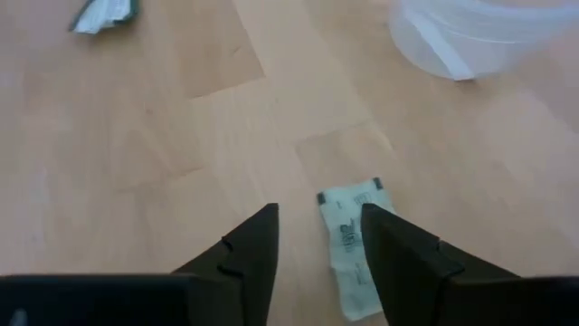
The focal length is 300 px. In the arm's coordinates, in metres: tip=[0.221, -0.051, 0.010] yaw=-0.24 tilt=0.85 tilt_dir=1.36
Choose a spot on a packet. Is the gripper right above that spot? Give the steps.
Packet: at (348, 240)
Where the gripper would land: (316, 233)
Gap right in the image ≈ 0.014 m
Gap up in the image ≈ -0.003 m
Image right, in the arm's axes = (cos(yaw), sin(yaw)) = (cos(-0.24), sin(-0.24)) = (0.971, -0.238)
Image up, in the arm's axes = (-sin(yaw), cos(yaw)) = (0.238, 0.971)
Move = gap right × image right + gap up × image up = 0.014 × (0.971, -0.238) + (-0.003) × (0.238, 0.971) = (0.013, -0.006) m
New position = tip + move = (0.221, -0.051) + (0.013, -0.006) = (0.234, -0.057) m
Length of the move = √(0.013² + (-0.006)²) = 0.014 m
Lined up (within 0.02 m)? 0.014 < 0.02, so yes
